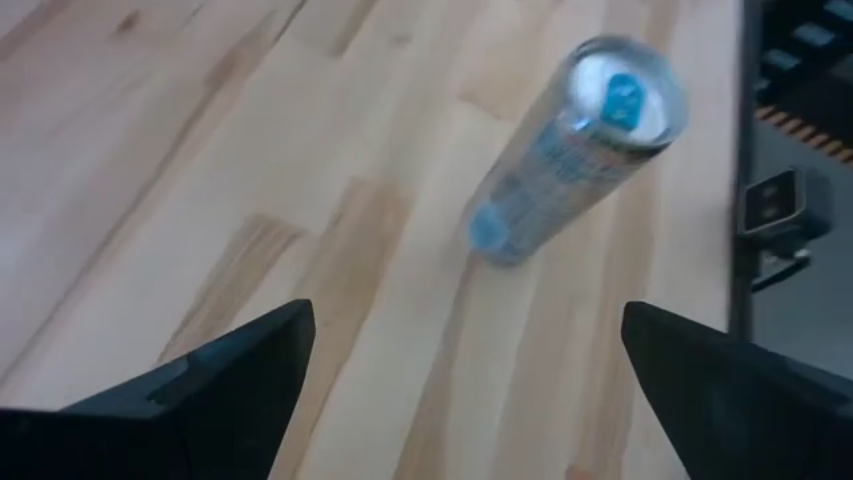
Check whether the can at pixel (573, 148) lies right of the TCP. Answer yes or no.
Yes.
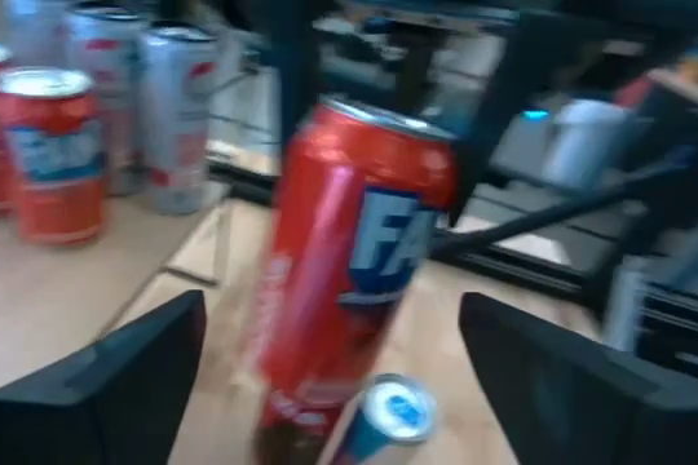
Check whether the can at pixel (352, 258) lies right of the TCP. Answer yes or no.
Yes.
